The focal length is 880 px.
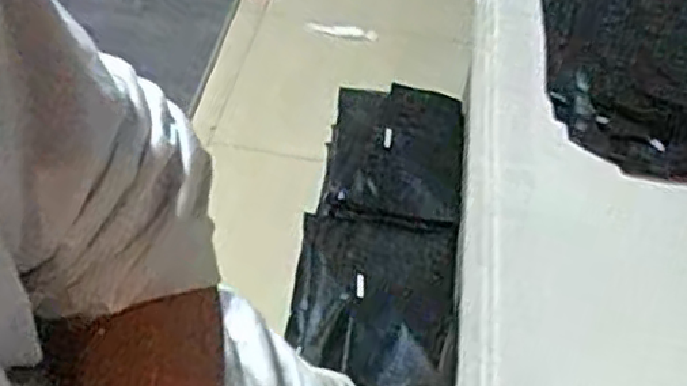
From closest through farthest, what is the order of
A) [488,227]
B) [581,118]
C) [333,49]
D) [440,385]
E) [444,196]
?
1. [488,227]
2. [581,118]
3. [440,385]
4. [444,196]
5. [333,49]

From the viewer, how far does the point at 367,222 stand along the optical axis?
1.304 m

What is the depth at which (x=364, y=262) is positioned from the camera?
4.091ft

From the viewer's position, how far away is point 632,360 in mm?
508

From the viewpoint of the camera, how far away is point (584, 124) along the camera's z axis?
562 mm

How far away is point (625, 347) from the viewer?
20.15 inches

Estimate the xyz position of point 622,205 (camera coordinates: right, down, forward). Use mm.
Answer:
(164, 7, 529)

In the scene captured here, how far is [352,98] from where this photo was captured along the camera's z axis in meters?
1.495

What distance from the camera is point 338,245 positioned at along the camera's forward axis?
1.273m

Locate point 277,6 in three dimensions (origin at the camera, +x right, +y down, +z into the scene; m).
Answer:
(-0.162, -0.461, 2.140)

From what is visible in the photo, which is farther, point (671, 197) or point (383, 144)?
point (383, 144)

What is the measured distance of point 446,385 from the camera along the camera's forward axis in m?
1.142

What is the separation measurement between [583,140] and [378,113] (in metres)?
0.899

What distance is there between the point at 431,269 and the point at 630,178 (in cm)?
69.6

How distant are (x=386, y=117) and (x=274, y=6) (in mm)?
811

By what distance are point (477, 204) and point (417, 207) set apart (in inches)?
30.87

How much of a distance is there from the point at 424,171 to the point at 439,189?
0.042 m

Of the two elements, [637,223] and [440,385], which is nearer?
[637,223]

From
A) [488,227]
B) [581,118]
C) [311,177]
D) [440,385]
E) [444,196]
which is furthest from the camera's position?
[311,177]

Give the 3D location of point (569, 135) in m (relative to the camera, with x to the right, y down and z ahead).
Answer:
(0.142, -0.037, 0.562)

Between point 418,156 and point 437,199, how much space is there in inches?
3.70

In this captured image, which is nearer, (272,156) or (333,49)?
(272,156)

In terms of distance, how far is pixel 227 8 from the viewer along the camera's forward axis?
2.208 m
